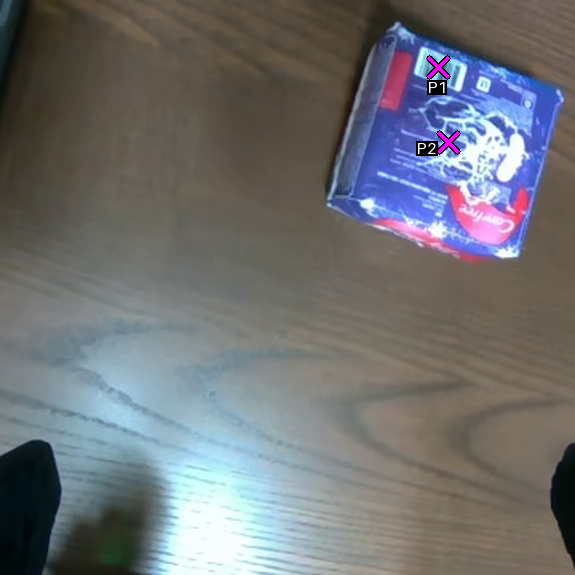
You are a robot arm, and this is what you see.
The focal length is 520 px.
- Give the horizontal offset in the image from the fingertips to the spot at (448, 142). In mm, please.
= right: 91
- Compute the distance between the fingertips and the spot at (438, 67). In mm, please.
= 302
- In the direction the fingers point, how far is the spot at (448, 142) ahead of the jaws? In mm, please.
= 265
